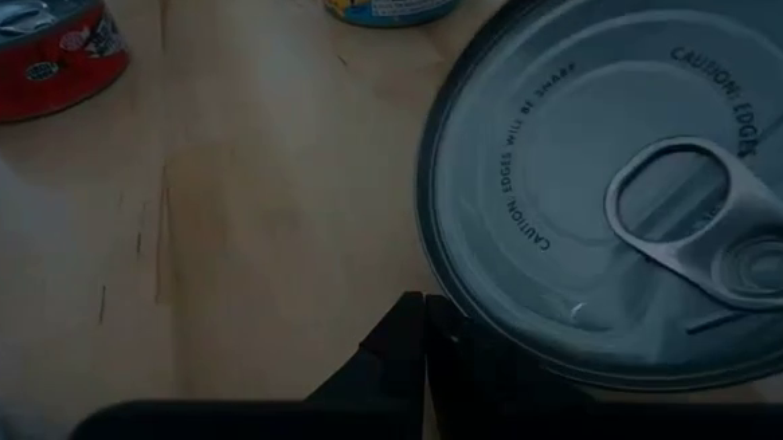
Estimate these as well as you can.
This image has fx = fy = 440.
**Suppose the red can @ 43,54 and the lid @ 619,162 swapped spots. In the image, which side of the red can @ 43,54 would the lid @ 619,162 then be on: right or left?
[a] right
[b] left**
[b] left

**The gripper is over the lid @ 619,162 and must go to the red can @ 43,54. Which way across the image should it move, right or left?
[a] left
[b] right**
[a] left

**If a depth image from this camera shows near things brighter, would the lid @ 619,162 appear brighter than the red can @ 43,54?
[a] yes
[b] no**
[a] yes

